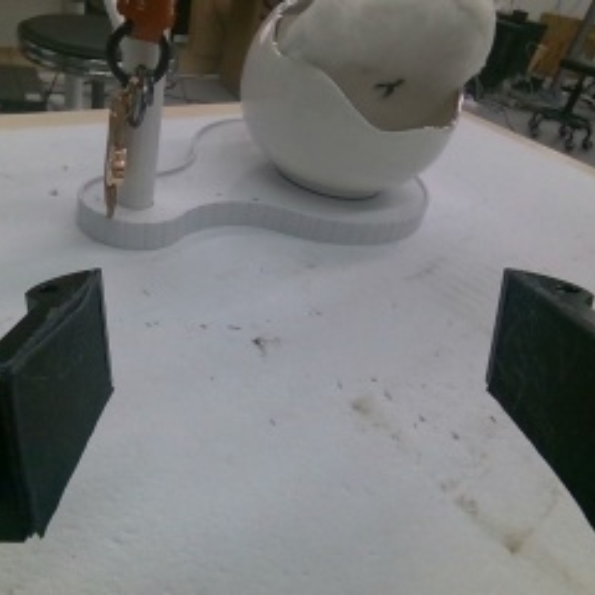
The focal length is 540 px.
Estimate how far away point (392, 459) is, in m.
0.199
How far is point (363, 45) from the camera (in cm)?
27.9
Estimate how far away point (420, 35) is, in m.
0.280
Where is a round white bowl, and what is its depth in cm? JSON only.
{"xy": [348, 117], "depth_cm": 28.7}
